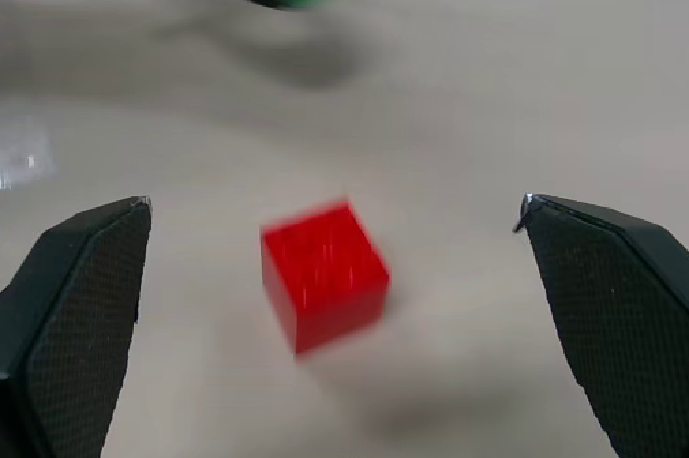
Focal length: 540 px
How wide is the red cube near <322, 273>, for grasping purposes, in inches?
Roughly 1.5 in.
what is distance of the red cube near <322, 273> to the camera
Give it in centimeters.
Roughly 16.1 cm.
